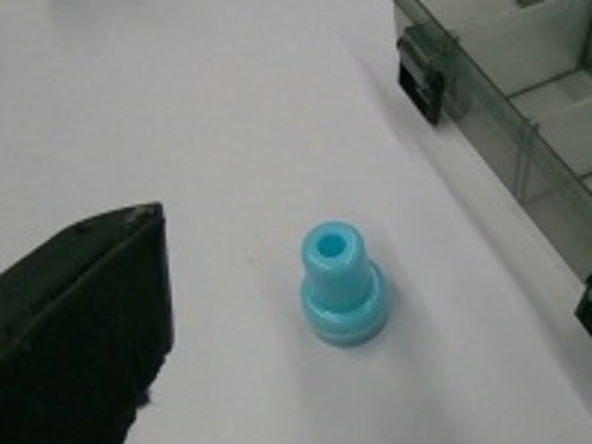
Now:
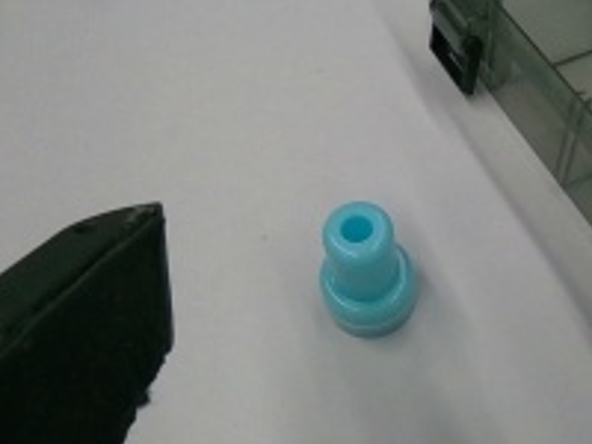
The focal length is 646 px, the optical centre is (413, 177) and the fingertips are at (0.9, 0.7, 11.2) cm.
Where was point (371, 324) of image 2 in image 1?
[349, 333]
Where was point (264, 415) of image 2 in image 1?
[253, 422]
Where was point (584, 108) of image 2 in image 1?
[533, 132]
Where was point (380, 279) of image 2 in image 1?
[355, 291]
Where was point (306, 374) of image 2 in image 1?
[290, 382]
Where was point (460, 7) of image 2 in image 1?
[422, 46]
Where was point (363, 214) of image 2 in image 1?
[336, 232]
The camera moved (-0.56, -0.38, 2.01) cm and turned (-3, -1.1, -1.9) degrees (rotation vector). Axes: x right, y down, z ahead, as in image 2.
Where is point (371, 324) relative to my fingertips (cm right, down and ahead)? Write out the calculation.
Match in image 1: (349, 333)
Lens distortion: small
With the camera's turn undone = (349, 333) rotated by (3, 1.1, 1.9) degrees = (358, 295)
Disparity in y = 295 − 324 = -29 px
Pixels from centre = 295 − 177 = 118 px
Depth = (focal length × move down − pixels from centre × move ahead) ÷ disparity = (646 × (-0.38) − 118 × 2.01) ÷ (-29) = (-245.48 − 237.18) ÷ (-29) = -482.66 ÷ (-29) = 16.6 cm
Right of the camera = (x − centre x) × depth ÷ focal length = (371 − 413) × 16.6 ÷ 646 = -1.1 cm
Down from the camera = (y − centre y) × depth ÷ focal length = (324 − 177) × 16.6 ÷ 646 = 3.8 cm
Offset = (right, down, depth) − fingertips = (-1.1, 3.8, 16.6) − (0.9, 0.7, 11.2) = (-2.0, 3.1, 5.4) cm
Between the fingers? no
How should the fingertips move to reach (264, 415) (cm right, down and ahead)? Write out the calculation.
Match in image 1: (253, 422)
Lens distortion: small
With the camera's turn undone = (253, 422) rotated by (3, 1.1, 1.9) degrees = (262, 378)
Disparity in y = 378 − 415 = -37 px
Pixels from centre = 378 − 177 = 201 px
Depth = (focal length × move down − pixels from centre × move ahead) ÷ disparity = (646 × (-0.38) − 201 × 2.01) ÷ (-37) = (-245.48 − 404.01) ÷ (-37) = -649.49 ÷ (-37) = 17.6 cm
Right of the camera = (x − centre x) × depth ÷ focal length = (264 − 413) × 17.6 ÷ 646 = -4.1 cm
Down from the camera = (y − centre y) × depth ÷ focal length = (415 − 177) × 17.6 ÷ 646 = 6.5 cm
Offset = (right, down, depth) − fingertips = (-4.1, 6.5, 17.6) − (0.9, 0.7, 11.2) = (-5.0, 5.8, 6.4) cm
Between the fingers? no
